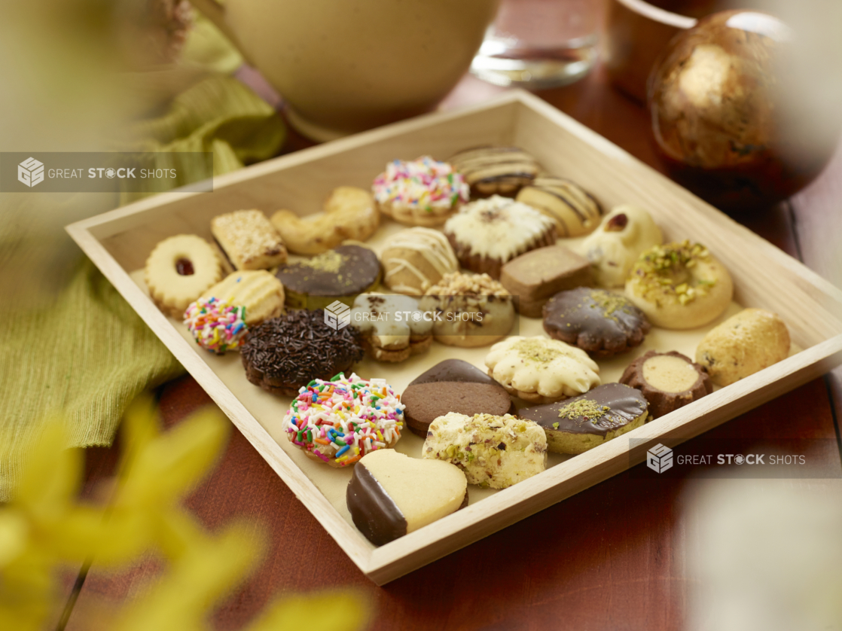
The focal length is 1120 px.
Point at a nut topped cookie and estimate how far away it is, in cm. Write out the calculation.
Pixel: (589, 417)
Opposite edges: (521, 417), (646, 403)
Size in pixels = √((646 - 521)² + (417 - 403)²) = 126 px
Physical size ≈ 4.6 cm
Distance from the camera = focal length · physical size / size in pixels = 1120 · 4.6 / 126 = 40.9 cm
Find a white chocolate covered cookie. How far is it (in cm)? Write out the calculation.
Pixel: (488, 447)
Opposite edges: (427, 437), (546, 457)
Size in pixels = √((546 - 427)² + (457 - 437)²) = 121 px
Physical size ≈ 4.3 cm
Distance from the camera = focal length · physical size / size in pixels = 1120 · 4.3 / 121 = 39.8 cm
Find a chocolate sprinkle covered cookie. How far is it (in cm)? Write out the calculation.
Pixel: (297, 352)
Opposite edges: (242, 361), (358, 342)
Size in pixels = √((358 - 242)² + (361 - 342)²) = 118 px
Physical size ≈ 4.6 cm
Distance from the camera = focal length · physical size / size in pixels = 1120 · 4.6 / 118 = 43.7 cm
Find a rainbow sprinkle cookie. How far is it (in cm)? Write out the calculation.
Pixel: (344, 419)
Opposite edges: (284, 427), (402, 410)
Size in pixels = √((402 - 284)² + (427 - 410)²) = 119 px
Physical size ≈ 4.4 cm
Distance from the camera = focal length · physical size / size in pixels = 1120 · 4.4 / 119 = 41.4 cm
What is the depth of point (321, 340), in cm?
44.4
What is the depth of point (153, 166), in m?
0.53
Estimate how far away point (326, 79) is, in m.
0.55
